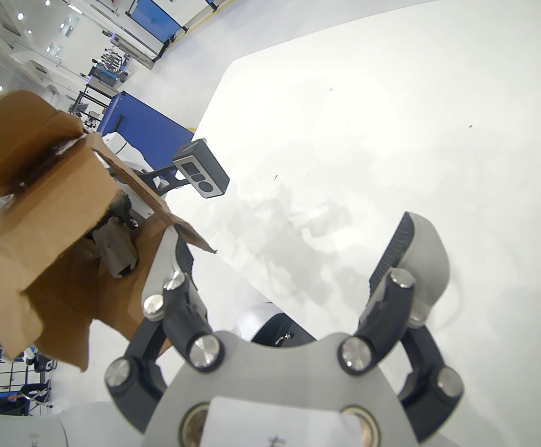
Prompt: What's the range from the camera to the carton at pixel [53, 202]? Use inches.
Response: 3.7in

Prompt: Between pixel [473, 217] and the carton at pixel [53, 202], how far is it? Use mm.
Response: 354mm

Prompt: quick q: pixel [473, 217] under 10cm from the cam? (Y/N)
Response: N

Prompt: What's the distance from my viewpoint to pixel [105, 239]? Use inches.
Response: 6.2in

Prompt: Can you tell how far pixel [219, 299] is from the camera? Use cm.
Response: 142.3cm

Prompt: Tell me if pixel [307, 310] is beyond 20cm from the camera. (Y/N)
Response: Y

